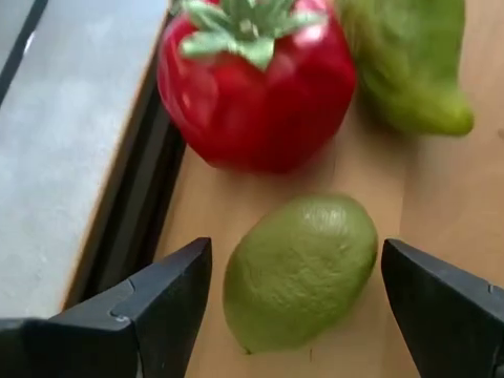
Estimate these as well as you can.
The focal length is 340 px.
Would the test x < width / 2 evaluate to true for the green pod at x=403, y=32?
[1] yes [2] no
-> [2]
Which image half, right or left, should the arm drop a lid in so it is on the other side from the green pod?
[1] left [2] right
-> [1]
